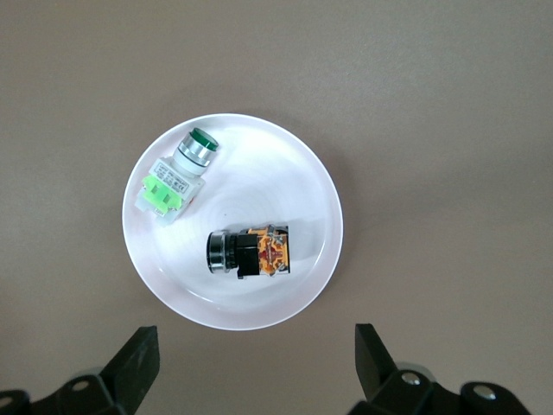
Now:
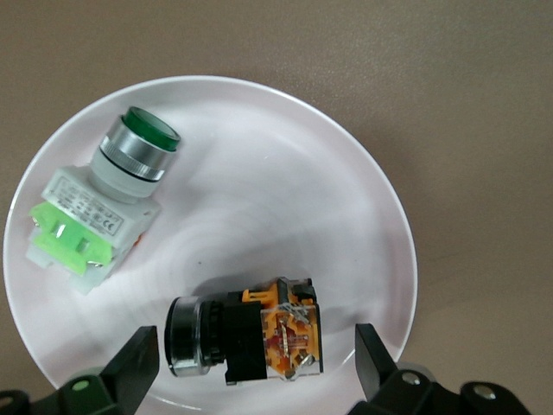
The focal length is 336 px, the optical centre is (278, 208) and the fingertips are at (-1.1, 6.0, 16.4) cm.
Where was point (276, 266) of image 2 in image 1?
[268, 218]
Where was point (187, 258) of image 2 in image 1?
[218, 211]
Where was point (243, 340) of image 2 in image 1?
[247, 251]
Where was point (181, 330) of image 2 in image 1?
[215, 247]
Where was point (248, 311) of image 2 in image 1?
[250, 237]
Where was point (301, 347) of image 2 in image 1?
[278, 258]
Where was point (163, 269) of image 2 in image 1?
[204, 217]
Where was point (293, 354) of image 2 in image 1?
[274, 262]
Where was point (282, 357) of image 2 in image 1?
[268, 263]
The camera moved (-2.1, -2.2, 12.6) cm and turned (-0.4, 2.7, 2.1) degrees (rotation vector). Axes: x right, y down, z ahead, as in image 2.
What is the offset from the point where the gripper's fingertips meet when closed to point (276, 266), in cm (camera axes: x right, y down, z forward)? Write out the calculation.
In image 1: (268, 218)
Lens distortion: small
Without the rotation = (268, 218) rotated by (0.4, -2.7, -2.1) degrees = (252, 216)
Disparity in y = 216 − 266 = -50 px
Pixels from centre = 216 − 208 = 8 px
Depth = (focal length × move down − pixels from centre × move ahead) / disparity = (336 × (-2.2) − 8 × 12.6) / (-50) = (-739.2 − 100.8) / (-50) = -840 / (-50) = 16.8 cm
Right of the camera = (x − centre x) × depth / focal length = (276 − 278) × 16.8 / 336 = -0.1 cm
Down from the camera = (y − centre y) × depth / focal length = (266 − 208) × 16.8 / 336 = 2.9 cm
From the fingertips = (right, down, depth) − fingertips = (-0.1, 2.9, 16.8) − (-1.1, 6.0, 16.4) = (1.0, -3.1, 0.4) cm
If I closed now, would that point be between the fingertips? no
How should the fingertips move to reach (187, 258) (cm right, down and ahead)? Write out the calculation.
In image 1: (218, 211)
Lens distortion: small
Without the rotation = (218, 211) rotated by (0.4, -2.7, -2.1) degrees = (202, 211)
Disparity in y = 211 − 258 = -47 px
Pixels from centre = 211 − 208 = 3 px
Depth = (focal length × move down − pixels from centre × move ahead) / disparity = (336 × (-2.2) − 3 × 12.6) / (-47) = (-739.2 − 37.8) / (-47) = -777 / (-47) = 16.5 cm
Right of the camera = (x − centre x) × depth / focal length = (187 − 278) × 16.5 / 336 = -4.5 cm
Down from the camera = (y − centre y) × depth / focal length = (258 − 208) × 16.5 / 336 = 2.5 cm
From the fingertips = (right, down, depth) − fingertips = (-4.5, 2.5, 16.5) − (-1.1, 6.0, 16.4) = (-3.4, -3.5, 0.1) cm
If I closed now, would that point be between the fingertips? no
